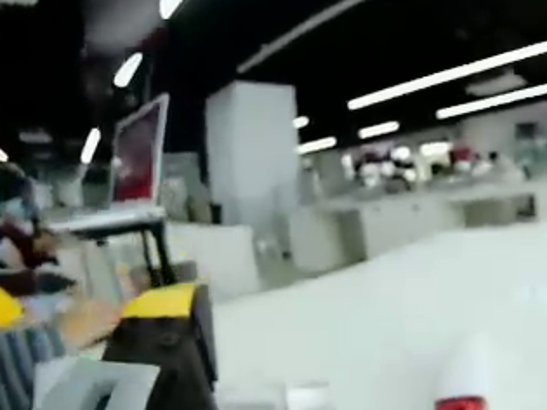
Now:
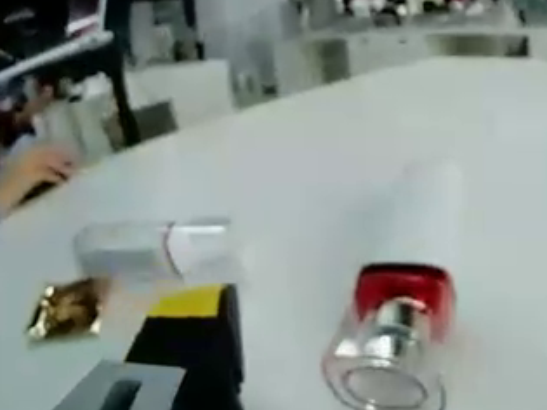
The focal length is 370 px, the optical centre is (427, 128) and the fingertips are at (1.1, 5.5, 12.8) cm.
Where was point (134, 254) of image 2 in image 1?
[257, 405]
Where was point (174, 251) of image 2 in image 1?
[291, 404]
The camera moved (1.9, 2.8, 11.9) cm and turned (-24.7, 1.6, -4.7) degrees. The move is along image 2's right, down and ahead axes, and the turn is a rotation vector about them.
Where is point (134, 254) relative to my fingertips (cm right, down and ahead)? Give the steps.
In image 1: (257, 405)
Lens distortion: too large to triangulate
Depth: about 15.7 cm
Right of the camera: about -17.2 cm
Down from the camera: about 7.4 cm
Offset = (right, down, depth) - fingertips = (-17.2, 7.4, 15.7) - (1.1, 5.5, 12.8) = (-18.3, 1.9, 2.9) cm
Is that point where the fingertips would close? no
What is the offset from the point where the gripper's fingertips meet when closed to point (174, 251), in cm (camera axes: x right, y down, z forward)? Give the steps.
In image 1: (291, 404)
Lens distortion: too large to triangulate
Depth: about 16.8 cm
Right of the camera: about -14.6 cm
Down from the camera: about 7.1 cm
Offset = (right, down, depth) - fingertips = (-14.6, 7.1, 16.8) - (1.1, 5.5, 12.8) = (-15.7, 1.6, 4.0) cm
Is that point where the fingertips would close? no
